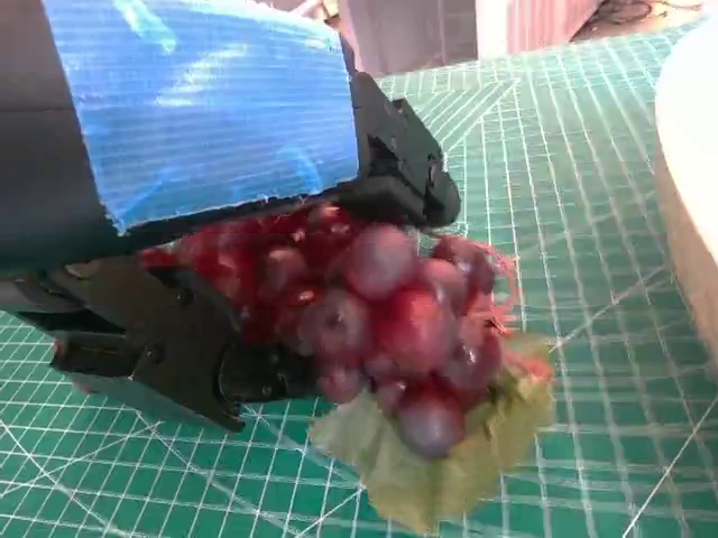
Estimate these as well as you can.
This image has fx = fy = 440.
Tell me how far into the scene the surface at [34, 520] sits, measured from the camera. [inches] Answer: approximately 6.1 in
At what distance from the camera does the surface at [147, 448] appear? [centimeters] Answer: approximately 16.5 cm
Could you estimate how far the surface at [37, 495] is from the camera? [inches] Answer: approximately 6.4 in
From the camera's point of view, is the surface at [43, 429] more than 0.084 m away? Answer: yes
